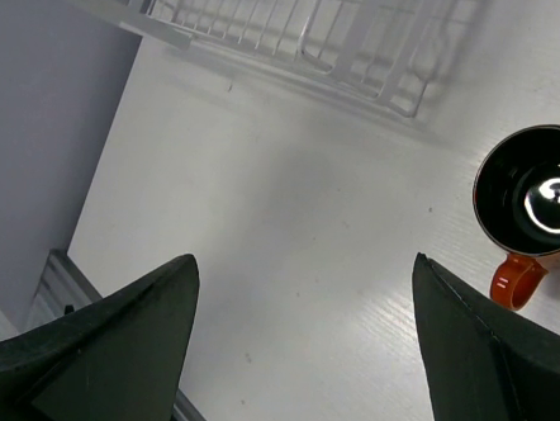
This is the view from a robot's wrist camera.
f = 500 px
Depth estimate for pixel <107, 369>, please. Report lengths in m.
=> 0.091 m
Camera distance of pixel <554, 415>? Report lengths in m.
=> 0.055 m
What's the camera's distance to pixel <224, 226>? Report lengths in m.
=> 0.517 m
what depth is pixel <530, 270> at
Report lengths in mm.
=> 268 mm
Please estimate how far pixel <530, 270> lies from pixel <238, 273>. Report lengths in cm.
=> 29.0 cm
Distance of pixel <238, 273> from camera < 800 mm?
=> yes
